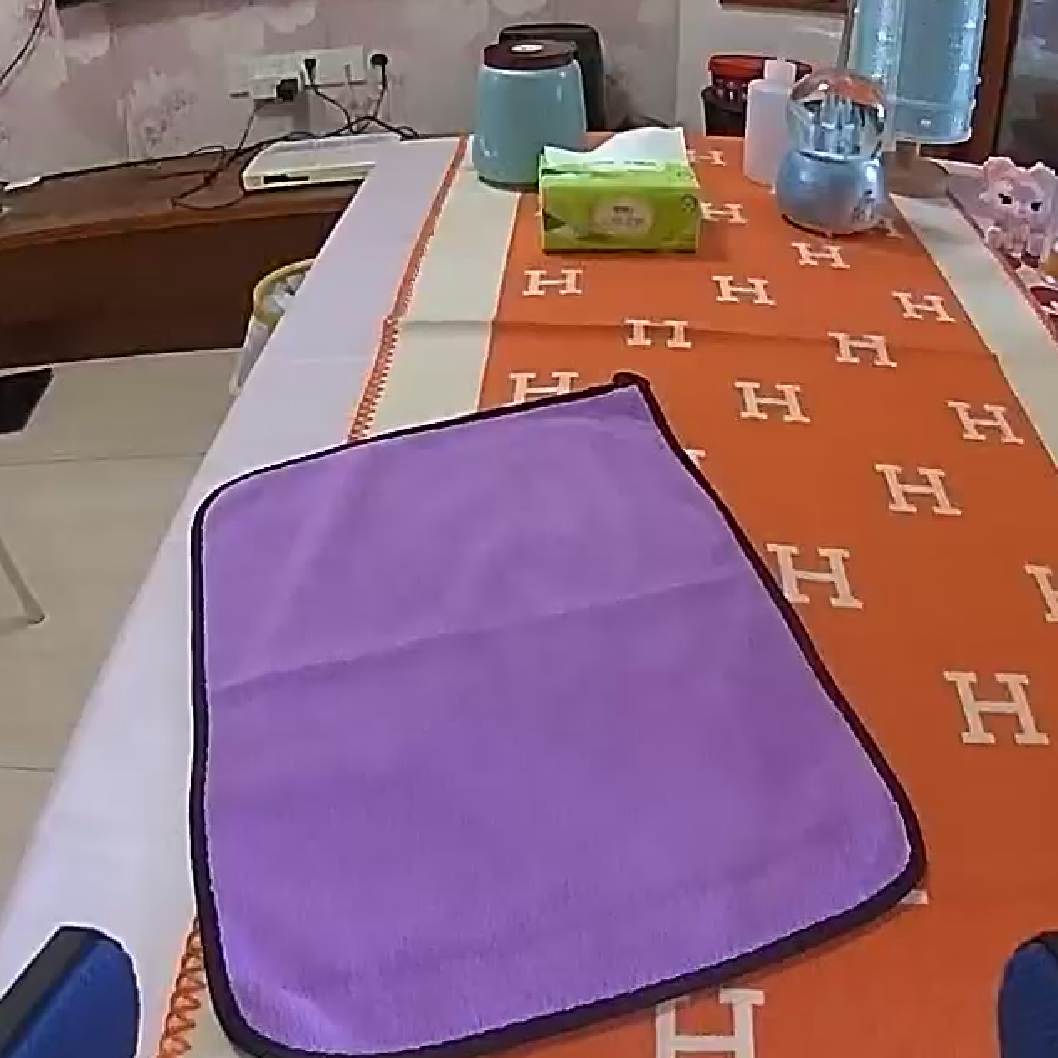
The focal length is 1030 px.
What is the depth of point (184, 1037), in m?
0.345
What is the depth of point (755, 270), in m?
0.800
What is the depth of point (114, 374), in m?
2.175
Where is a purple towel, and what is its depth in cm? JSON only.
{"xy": [514, 737], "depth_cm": 44.5}
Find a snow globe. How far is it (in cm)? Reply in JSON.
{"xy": [836, 159], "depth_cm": 82.7}
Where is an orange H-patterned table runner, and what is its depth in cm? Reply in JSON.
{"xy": [1000, 720], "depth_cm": 45.4}
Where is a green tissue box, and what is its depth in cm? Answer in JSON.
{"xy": [618, 196], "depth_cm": 78.6}
